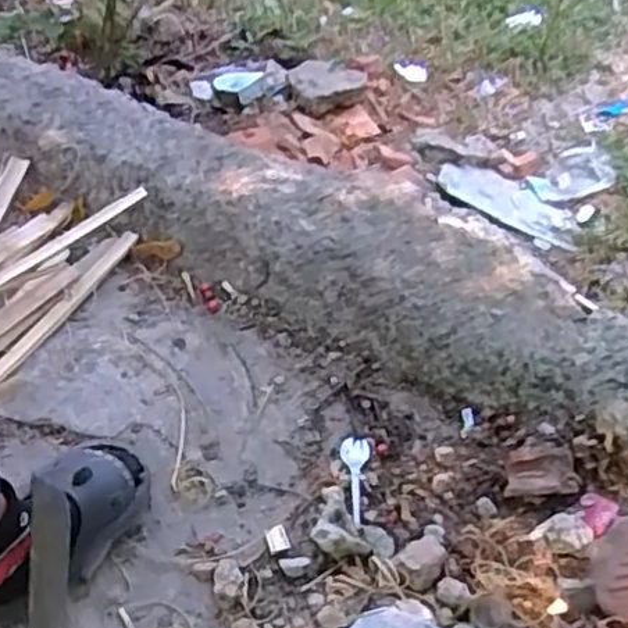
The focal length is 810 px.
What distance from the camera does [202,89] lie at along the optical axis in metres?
2.282

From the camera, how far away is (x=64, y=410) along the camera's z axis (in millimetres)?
1065

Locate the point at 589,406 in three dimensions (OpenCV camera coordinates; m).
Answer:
(0.367, 0.133, 1.187)

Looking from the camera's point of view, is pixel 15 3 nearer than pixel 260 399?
No

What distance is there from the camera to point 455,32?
2809 millimetres

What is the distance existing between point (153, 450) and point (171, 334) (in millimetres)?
206

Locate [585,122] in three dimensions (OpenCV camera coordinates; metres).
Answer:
(0.774, -0.542, 2.687)

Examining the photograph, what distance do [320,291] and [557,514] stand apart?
1.476 ft

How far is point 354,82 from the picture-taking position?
2.336m

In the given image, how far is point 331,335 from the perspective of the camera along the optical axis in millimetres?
1235

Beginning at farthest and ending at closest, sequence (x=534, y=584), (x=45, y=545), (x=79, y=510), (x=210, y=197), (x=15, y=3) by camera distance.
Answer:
(x=15, y=3) > (x=210, y=197) > (x=534, y=584) > (x=79, y=510) > (x=45, y=545)

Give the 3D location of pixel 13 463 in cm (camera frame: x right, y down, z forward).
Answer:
(-38.9, 19.2, 99.6)

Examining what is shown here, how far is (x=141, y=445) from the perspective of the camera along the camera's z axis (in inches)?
41.93

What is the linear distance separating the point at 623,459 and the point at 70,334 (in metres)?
0.780

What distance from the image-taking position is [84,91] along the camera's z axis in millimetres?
1396

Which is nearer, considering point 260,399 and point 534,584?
point 534,584

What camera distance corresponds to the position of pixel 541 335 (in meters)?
1.225

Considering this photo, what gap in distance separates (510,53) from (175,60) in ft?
3.444

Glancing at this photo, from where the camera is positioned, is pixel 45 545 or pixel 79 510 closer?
pixel 45 545

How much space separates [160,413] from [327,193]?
44.6 centimetres

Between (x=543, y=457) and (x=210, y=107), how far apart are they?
1436 millimetres

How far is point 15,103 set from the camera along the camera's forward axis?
1.335m

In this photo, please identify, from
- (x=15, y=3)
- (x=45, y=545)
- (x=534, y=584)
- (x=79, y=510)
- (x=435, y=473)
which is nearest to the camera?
(x=45, y=545)
